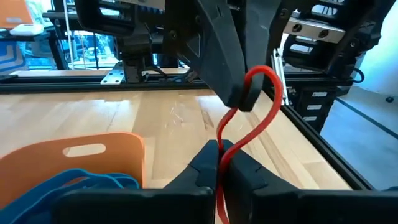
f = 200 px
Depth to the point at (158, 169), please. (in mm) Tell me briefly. In camera coordinates, the point at (158, 169) has a depth of 302 millimeters.
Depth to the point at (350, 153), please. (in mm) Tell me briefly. In camera coordinates, the point at (350, 153) has a depth of 1635 millimeters.
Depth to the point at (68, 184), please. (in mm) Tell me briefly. In camera coordinates, the point at (68, 184) has a depth of 220 millimeters.
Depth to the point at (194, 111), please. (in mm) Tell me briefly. In camera coordinates, the point at (194, 111) has a depth of 451 millimeters.
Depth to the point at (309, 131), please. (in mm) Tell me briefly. In camera coordinates, the point at (309, 131) has a depth of 388 millimeters.
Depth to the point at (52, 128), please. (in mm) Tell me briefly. In camera coordinates, the point at (52, 128) has a depth of 378 millimeters.
